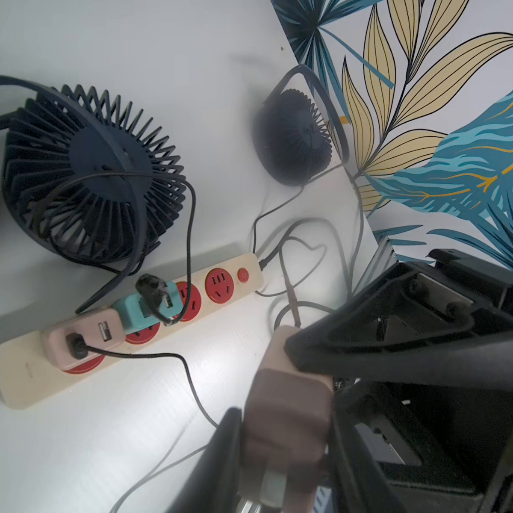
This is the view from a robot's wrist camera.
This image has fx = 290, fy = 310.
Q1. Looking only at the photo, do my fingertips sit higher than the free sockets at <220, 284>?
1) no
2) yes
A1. 1) no

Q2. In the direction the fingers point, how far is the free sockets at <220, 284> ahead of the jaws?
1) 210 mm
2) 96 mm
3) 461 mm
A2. 1) 210 mm

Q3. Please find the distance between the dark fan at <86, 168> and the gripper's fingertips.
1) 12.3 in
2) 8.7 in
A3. 2) 8.7 in

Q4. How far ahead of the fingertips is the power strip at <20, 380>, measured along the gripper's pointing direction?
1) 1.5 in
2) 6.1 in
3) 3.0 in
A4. 3) 3.0 in

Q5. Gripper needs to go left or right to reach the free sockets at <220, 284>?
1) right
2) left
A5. 2) left

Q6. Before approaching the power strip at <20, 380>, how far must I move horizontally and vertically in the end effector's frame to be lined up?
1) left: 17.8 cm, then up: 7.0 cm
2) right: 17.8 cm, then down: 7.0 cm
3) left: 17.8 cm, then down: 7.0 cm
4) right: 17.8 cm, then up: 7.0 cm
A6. 3) left: 17.8 cm, then down: 7.0 cm

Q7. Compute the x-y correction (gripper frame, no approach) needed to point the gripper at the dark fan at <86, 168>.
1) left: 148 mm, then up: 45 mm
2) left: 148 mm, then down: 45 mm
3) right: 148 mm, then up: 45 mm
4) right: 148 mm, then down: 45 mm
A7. 1) left: 148 mm, then up: 45 mm

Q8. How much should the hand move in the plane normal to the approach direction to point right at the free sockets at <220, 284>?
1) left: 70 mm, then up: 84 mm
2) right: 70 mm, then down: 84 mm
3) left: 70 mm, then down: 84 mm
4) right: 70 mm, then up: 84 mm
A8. 3) left: 70 mm, then down: 84 mm

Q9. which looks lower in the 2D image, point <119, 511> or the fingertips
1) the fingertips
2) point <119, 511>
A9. 2) point <119, 511>

